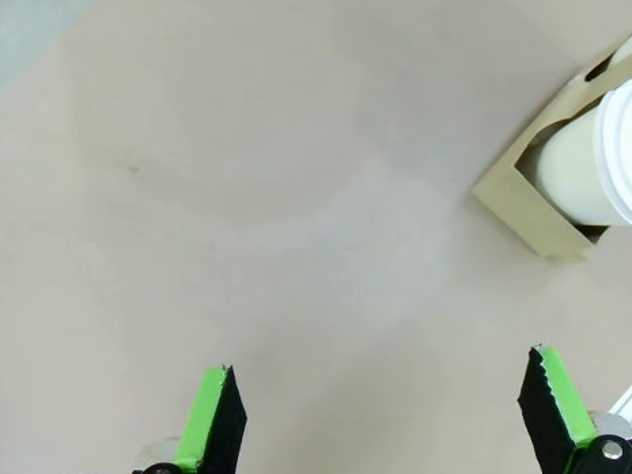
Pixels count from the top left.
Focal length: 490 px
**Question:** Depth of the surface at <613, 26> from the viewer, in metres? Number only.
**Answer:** 0.41

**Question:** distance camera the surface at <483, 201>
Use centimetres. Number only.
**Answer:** 38

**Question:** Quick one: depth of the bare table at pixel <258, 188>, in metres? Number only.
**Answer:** 0.39

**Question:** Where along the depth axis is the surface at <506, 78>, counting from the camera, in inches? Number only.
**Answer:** 16

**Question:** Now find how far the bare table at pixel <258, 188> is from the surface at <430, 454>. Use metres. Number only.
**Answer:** 0.26

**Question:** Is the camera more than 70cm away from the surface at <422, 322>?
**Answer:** no

